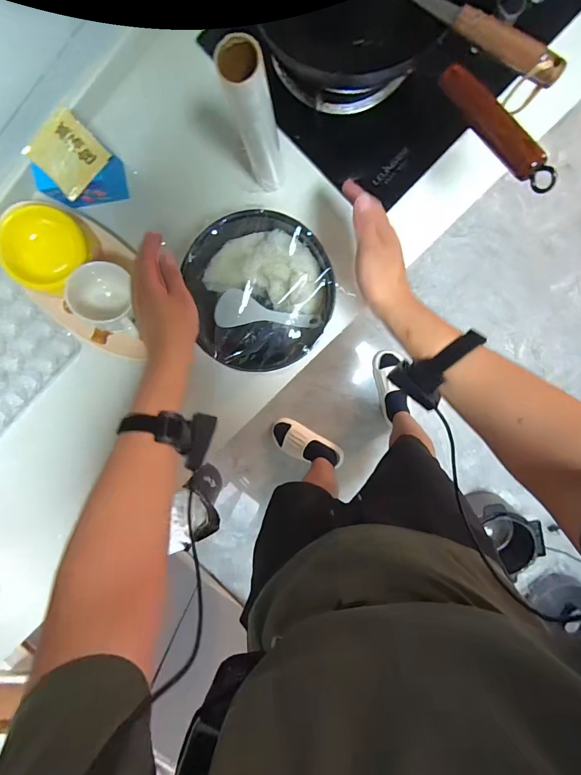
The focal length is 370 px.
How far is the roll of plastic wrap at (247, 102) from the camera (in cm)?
47.3
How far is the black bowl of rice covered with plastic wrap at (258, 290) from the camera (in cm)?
55.8
